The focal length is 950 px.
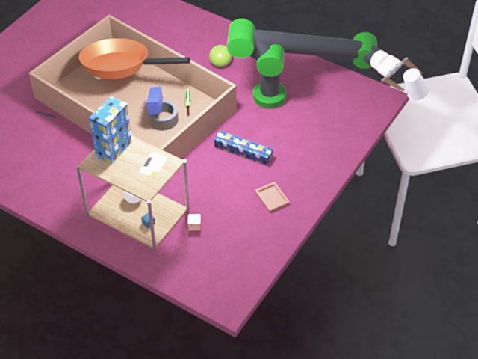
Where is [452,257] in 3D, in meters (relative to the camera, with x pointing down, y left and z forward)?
(0.304, -0.835, 3.689)

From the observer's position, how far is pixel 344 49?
3.334 metres

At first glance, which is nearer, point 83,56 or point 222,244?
point 222,244

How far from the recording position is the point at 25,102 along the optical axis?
10.984 ft

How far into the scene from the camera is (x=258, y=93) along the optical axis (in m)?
3.324

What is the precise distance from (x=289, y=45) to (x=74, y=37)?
0.875m

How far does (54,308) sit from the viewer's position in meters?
3.542

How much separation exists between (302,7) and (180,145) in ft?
5.932

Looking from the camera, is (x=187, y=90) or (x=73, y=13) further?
(x=73, y=13)

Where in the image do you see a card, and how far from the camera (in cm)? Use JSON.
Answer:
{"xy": [153, 164], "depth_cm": 283.9}

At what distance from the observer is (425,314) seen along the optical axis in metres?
3.519

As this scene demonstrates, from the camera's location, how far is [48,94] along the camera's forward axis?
3.275m

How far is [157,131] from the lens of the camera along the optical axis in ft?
10.659

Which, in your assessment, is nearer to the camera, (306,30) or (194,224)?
(194,224)

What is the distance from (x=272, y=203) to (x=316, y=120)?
406 mm

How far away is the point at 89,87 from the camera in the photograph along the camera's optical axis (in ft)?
11.122

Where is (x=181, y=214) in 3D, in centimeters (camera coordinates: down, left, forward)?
(11.0, 18.2, 300.5)

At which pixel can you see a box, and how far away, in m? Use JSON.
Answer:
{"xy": [243, 147], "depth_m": 3.151}

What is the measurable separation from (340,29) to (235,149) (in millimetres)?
1624
